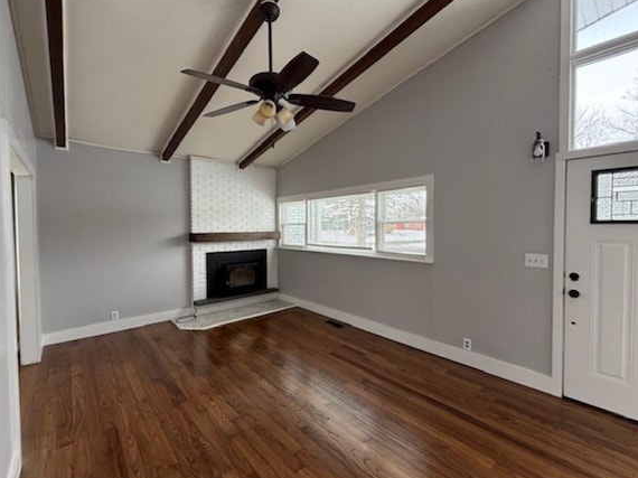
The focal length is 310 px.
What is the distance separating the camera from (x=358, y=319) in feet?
14.3

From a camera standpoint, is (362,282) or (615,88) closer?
(615,88)

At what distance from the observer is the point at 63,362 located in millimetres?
3355

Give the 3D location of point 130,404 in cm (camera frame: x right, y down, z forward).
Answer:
(-157, 138, 257)

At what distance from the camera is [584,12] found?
8.16ft

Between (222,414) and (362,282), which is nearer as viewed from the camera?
(222,414)

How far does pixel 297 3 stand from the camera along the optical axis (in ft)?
8.27

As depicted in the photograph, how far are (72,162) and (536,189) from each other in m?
5.29

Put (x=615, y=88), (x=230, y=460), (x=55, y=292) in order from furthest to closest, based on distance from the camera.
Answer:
(x=55, y=292), (x=615, y=88), (x=230, y=460)

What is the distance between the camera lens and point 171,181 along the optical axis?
4.75 metres

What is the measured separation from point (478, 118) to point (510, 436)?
2.74 m

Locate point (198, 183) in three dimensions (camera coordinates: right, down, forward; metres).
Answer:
(-1.94, -0.91, 4.94)

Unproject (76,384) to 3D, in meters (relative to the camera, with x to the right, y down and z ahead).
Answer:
(-2.27, 1.36, 2.90)

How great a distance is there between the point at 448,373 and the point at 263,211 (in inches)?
158

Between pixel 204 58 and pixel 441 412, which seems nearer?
pixel 441 412

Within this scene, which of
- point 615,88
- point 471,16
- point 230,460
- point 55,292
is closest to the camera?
point 230,460

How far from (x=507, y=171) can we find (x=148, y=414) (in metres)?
3.73

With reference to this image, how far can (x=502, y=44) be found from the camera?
9.38 ft

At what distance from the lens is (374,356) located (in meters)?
3.46

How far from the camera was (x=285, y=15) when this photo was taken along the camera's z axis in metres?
2.60

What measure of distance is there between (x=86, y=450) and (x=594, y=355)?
3.82 m

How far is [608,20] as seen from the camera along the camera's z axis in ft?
7.82

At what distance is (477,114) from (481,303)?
190 cm
